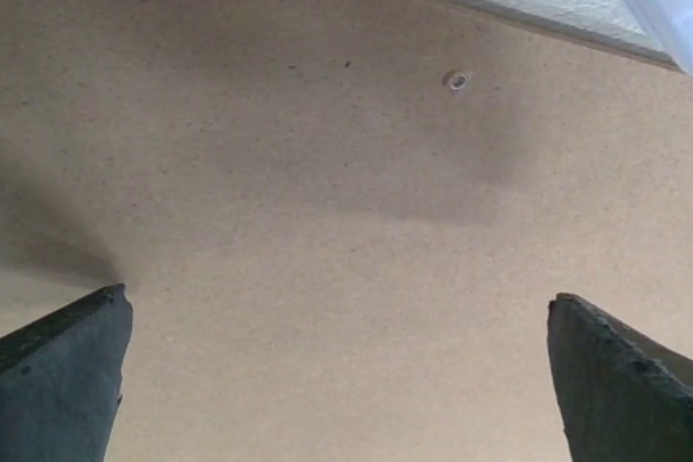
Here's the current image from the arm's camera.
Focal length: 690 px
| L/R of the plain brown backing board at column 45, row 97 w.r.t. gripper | left |
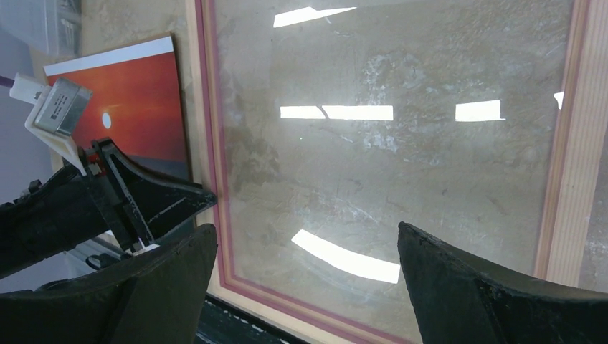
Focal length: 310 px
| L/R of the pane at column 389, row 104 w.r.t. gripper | right |
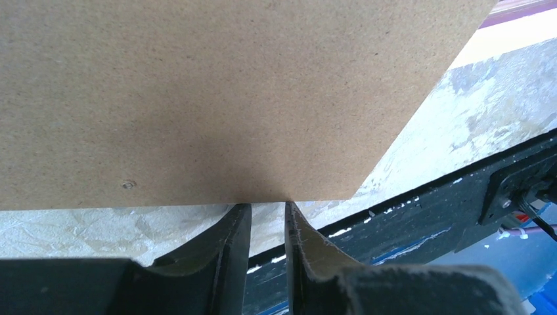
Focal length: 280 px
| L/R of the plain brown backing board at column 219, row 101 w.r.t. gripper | left |
